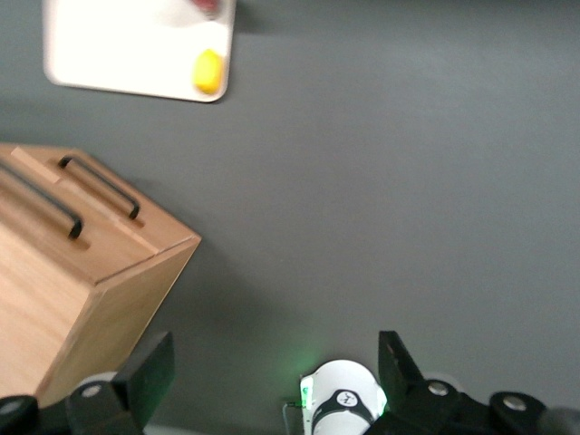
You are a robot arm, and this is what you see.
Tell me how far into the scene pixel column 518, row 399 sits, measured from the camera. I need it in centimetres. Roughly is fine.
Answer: About 9 centimetres from the camera.
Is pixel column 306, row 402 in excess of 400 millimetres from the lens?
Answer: Yep
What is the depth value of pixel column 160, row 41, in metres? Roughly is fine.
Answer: Maybe 0.70 metres.
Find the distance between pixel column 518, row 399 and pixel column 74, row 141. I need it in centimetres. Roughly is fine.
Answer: Approximately 88 centimetres.
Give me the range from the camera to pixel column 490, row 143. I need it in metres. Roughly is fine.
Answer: The depth is 0.66 metres.
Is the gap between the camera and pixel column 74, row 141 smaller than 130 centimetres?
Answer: Yep
